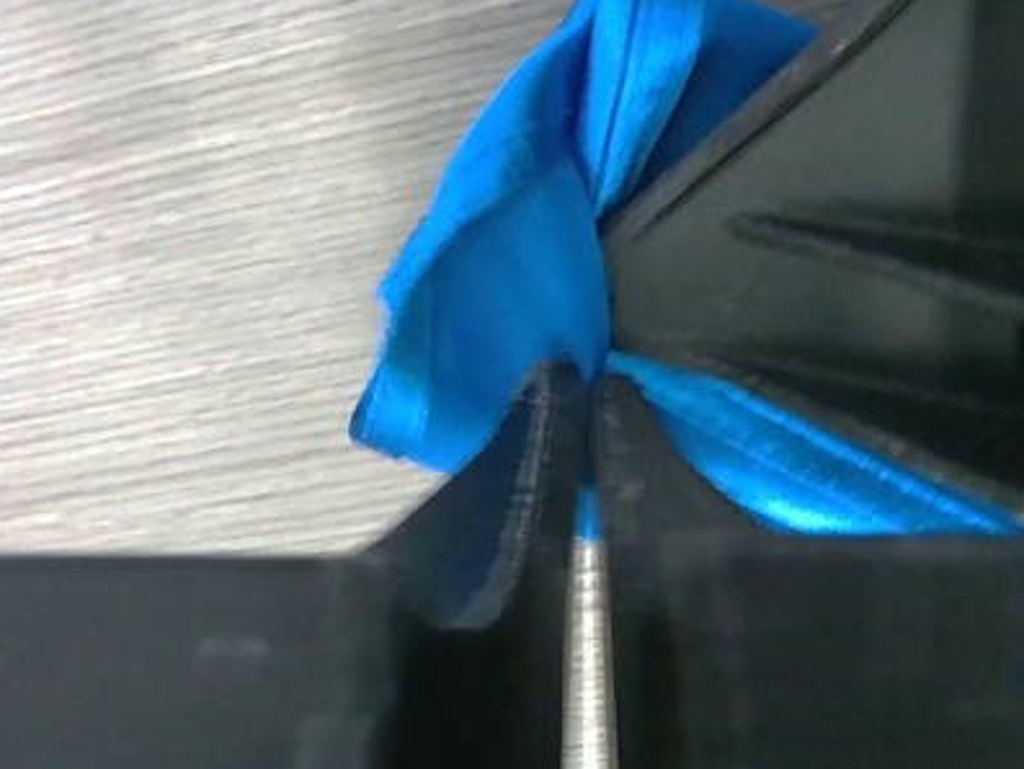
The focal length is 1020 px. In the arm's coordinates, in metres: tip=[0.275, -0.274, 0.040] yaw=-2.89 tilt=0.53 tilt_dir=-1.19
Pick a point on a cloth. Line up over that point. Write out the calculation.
Cloth: at (496, 290)
Where the gripper would land: (596, 322)
Offset right in the picture ≈ -0.012 m
Offset up in the picture ≈ 0.017 m
Picture right, in the arm's axes = (cos(yaw), sin(yaw)) = (cos(-2.89), sin(-2.89)) = (-0.969, -0.249)
Picture up, in the arm's axes = (-sin(yaw), cos(yaw)) = (0.249, -0.969)
Move = offset right · picture right + offset up · picture up = -0.012 · (-0.969, -0.249) + 0.017 · (0.249, -0.969) = (0.016, -0.013) m
Goal = tip + move = (0.275, -0.274) + (0.016, -0.013) = (0.291, -0.287) m
Length of the move = √(0.016² + (-0.013)²) = 0.021 m
Lined up already (within 0.02 m)? 0.021 ≥ 0.02, so no
